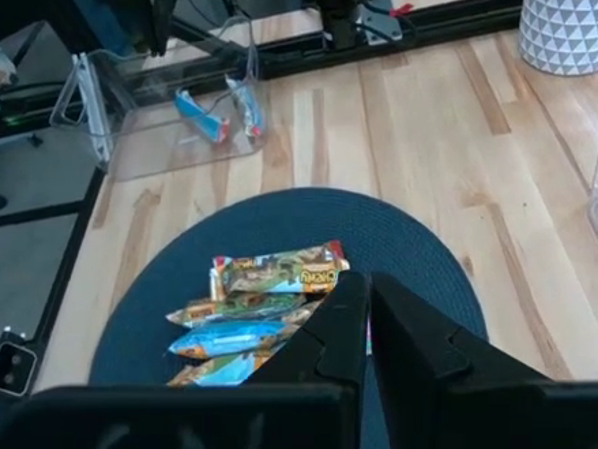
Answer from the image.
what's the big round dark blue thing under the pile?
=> a round woven placemat
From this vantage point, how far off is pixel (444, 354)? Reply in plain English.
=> The photo places pixel (444, 354) at a depth of 2.5 inches.
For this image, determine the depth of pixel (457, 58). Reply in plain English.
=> The distance from the camera to pixel (457, 58) comes out to 23.8 inches.
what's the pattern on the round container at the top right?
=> It has a grey and white triangle pattern.
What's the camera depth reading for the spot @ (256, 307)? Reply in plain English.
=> The range from the camera to the spot @ (256, 307) is 16.6 inches.
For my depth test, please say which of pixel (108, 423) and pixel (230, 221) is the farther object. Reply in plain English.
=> Of pixel (108, 423) and pixel (230, 221), the one with the larger depth is pixel (230, 221).
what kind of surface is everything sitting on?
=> a light wood tabletop
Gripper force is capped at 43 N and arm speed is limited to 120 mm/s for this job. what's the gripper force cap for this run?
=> The gripper force is capped at 43 N.
